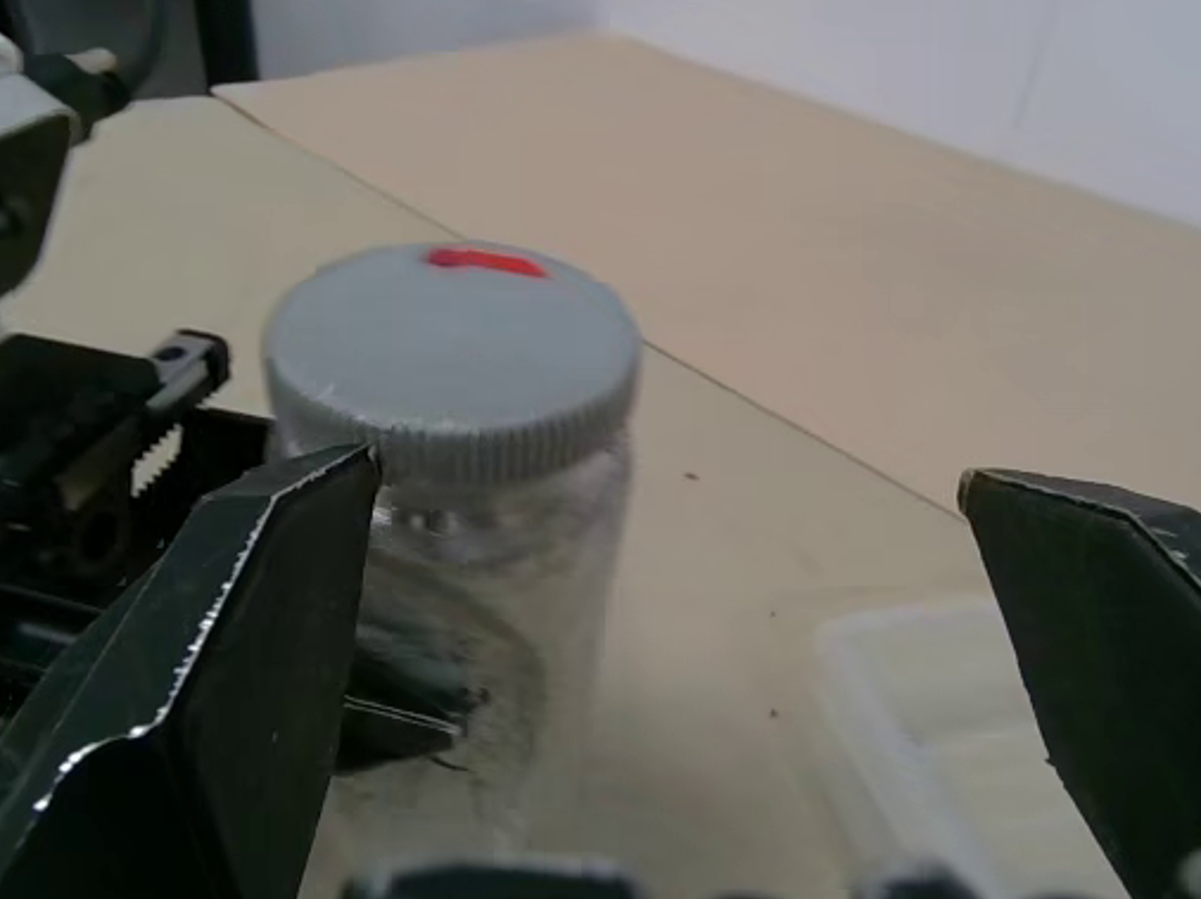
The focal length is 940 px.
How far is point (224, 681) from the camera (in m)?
0.06
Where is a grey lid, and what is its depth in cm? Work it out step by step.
Location: (485, 366)
Edge pixels: (267, 362), (637, 362)
Size in the image = 637 − 267 = 370 px
Real size ≈ 4.9 cm
Distance = focal length × real size ÷ size in the image = 940 × 4.9 ÷ 370 = 12.4 cm
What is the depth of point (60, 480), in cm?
14.0
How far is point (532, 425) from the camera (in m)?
0.11
